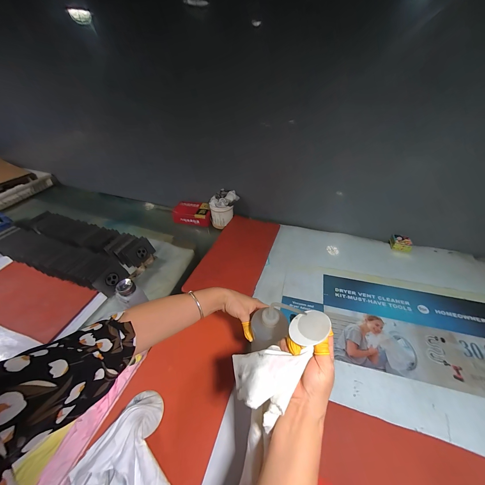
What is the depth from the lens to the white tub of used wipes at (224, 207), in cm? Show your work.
Edge pixels: (230, 190), (216, 228)
True span across the view ≈ 16.6 cm
Span in pixels = √((230 − 216)² + (228 − 190)²) = 40 px
Focal length ≈ 220 px
Depth = focal length × true span ÷ span in pixels = 220 × 16.6 ÷ 40 = 91.3 cm
